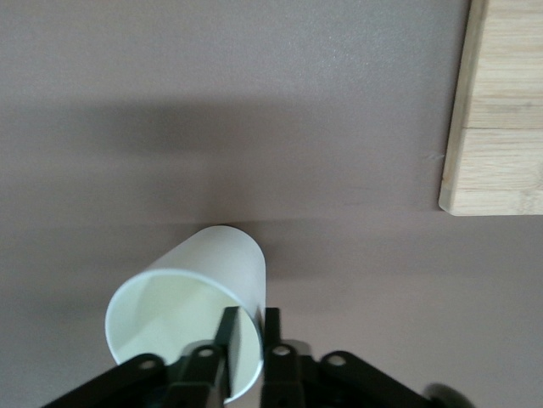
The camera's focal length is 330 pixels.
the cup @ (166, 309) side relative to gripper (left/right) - left
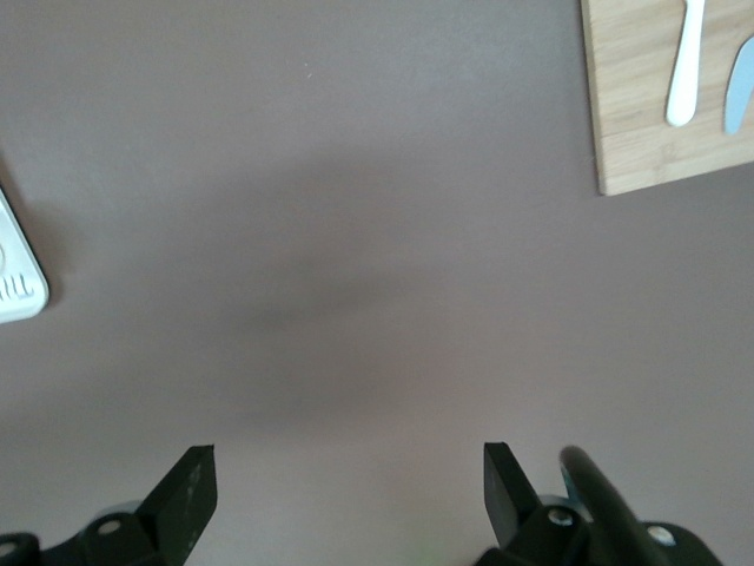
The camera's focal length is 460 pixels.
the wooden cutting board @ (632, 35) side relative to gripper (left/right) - right
